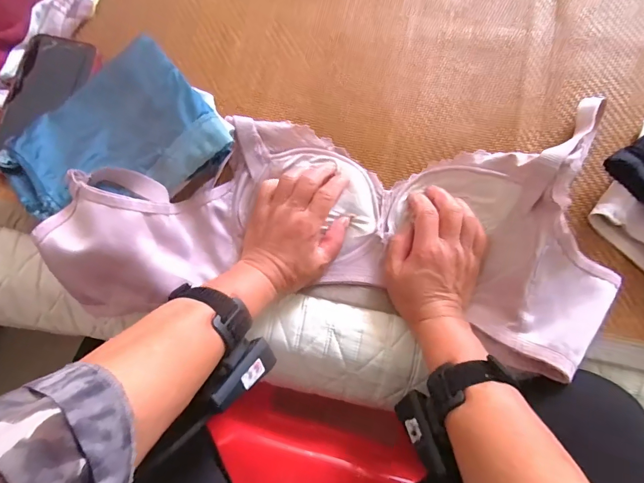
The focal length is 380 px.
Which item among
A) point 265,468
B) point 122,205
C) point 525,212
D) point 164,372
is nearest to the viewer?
point 164,372

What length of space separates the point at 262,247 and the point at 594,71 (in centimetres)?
38.9

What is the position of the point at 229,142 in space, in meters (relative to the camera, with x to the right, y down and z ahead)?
(-0.086, -0.092, 0.356)

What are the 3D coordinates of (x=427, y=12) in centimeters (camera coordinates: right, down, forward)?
(11.6, -25.2, 42.3)

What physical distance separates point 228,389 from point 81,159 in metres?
0.250

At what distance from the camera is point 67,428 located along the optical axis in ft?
0.601

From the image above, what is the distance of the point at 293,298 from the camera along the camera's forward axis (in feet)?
1.299

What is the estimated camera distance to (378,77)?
1.341 feet

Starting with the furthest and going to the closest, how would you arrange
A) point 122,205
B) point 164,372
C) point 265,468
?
1. point 265,468
2. point 122,205
3. point 164,372

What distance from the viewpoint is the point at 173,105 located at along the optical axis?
1.145 feet

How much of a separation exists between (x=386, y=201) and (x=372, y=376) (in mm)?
178

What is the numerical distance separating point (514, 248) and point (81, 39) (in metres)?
0.511

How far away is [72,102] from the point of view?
0.365 metres

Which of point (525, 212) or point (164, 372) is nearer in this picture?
point (164, 372)

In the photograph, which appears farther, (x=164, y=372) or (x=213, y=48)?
(x=213, y=48)

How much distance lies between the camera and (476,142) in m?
0.399

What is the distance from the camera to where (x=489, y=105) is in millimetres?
404

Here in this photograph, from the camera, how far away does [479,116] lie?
403 millimetres

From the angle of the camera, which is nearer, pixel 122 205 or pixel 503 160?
pixel 122 205

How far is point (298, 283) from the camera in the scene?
369 millimetres

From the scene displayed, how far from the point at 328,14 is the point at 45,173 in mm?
330

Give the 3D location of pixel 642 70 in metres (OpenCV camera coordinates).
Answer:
(0.333, -0.178, 0.402)

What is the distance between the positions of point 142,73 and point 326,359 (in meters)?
0.322
